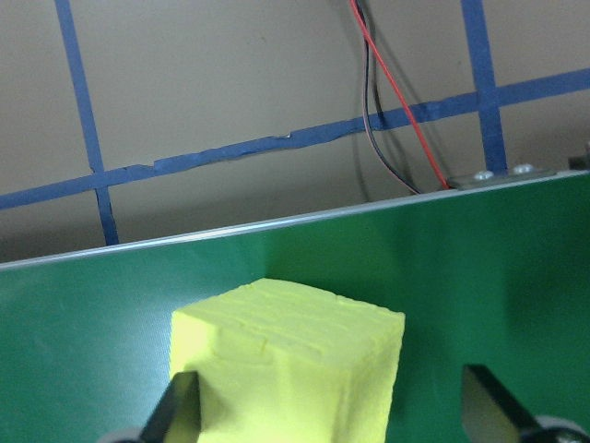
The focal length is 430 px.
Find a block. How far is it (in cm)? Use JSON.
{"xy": [285, 369], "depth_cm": 12.4}
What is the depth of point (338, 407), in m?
0.119
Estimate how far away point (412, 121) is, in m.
0.219
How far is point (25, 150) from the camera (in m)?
0.289
